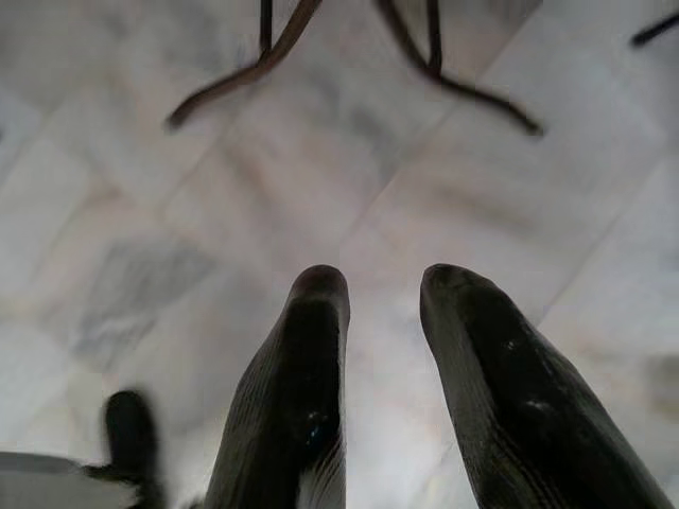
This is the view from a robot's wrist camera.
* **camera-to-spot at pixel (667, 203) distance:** 0.751 meters
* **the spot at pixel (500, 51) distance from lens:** 0.811 meters
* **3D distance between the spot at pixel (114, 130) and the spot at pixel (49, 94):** 0.160 meters
